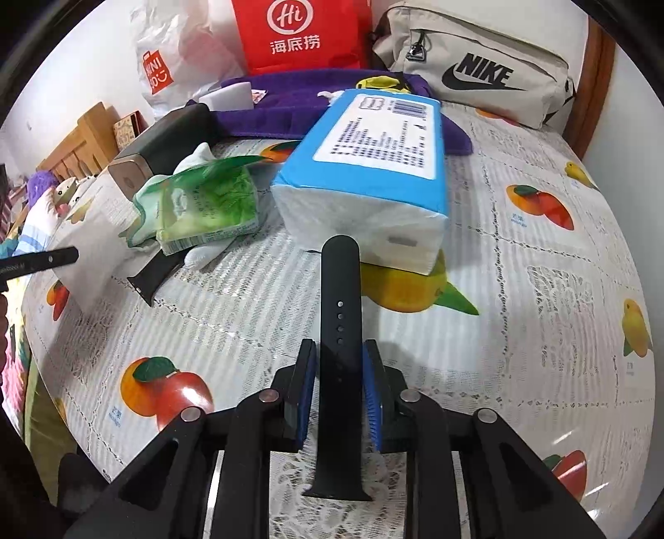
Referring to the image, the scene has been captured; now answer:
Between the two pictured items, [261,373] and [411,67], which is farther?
[411,67]

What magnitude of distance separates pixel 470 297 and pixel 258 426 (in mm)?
133

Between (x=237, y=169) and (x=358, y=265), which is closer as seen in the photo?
(x=358, y=265)

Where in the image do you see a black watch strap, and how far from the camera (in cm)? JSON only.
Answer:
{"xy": [338, 290], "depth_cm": 12.6}

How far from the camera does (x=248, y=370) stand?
0.414ft

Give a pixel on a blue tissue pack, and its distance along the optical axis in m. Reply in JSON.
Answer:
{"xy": [365, 165], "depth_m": 0.119}

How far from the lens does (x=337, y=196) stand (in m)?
0.12

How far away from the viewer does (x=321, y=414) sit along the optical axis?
101 mm

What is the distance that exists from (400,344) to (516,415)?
0.08 m

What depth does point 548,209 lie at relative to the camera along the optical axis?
179mm

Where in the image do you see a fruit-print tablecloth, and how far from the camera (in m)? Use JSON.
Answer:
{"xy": [518, 331], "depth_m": 0.124}

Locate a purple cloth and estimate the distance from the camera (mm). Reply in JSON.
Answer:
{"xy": [290, 111], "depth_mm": 221}

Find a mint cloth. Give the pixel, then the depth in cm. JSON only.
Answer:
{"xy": [143, 224], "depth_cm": 18.3}

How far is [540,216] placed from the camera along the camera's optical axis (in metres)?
0.17

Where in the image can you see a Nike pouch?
(477, 70)

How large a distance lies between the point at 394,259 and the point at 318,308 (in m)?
0.05

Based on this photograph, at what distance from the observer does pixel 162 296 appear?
15.4 centimetres

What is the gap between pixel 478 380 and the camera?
0.11m

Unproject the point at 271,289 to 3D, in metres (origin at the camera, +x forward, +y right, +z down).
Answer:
(0.151, -0.040, 0.005)

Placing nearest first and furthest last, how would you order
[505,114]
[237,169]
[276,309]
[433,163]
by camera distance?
[433,163] → [276,309] → [237,169] → [505,114]

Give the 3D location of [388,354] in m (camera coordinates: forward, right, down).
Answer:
(0.126, 0.026, 0.038)

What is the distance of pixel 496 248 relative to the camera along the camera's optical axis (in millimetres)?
158

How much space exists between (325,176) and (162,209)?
118mm
